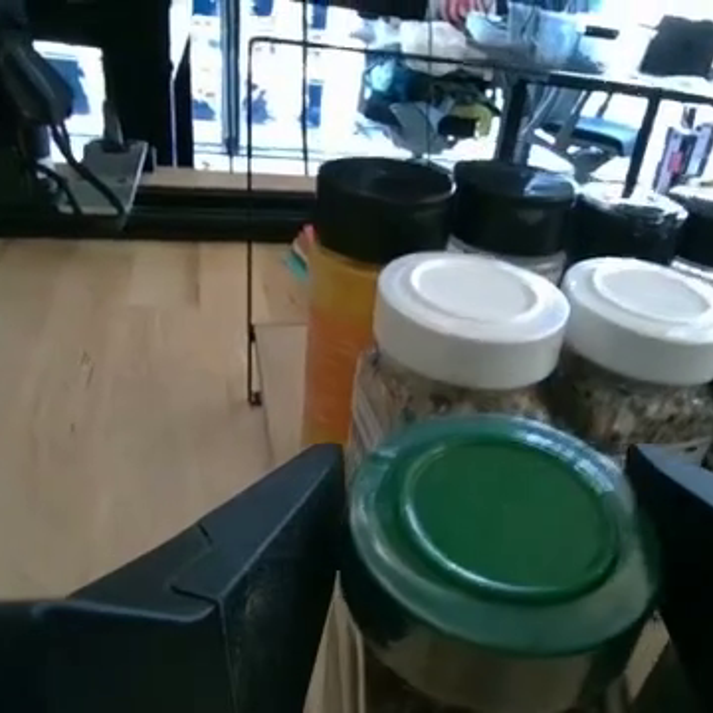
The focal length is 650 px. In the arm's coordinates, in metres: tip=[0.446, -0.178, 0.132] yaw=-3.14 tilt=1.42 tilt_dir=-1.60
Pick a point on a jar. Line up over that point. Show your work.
Jar: at (490, 545)
Where the gripper would land: (490, 469)
Offset right in the picture ≈ -0.003 m
Offset up in the picture ≈ -0.025 m
Picture right, in the arm's axes = (cos(yaw), sin(yaw)) = (cos(-3.14), sin(-3.14)) = (-1.000, -0.002)
Picture up, in the arm's axes = (-sin(yaw), cos(yaw)) = (0.002, -1.000)
Move = offset right × picture right + offset up × picture up = -0.003 × (-1.000, -0.002) + (-0.025) × (0.002, -1.000) = (0.003, 0.025) m
New position = tip + move = (0.446, -0.178) + (0.003, 0.025) = (0.449, -0.153) m
Distance to move = √(0.003² + 0.025²) = 0.025 m
Lined up before moving (within 0.02 m)? 0.025 ≥ 0.02, so no
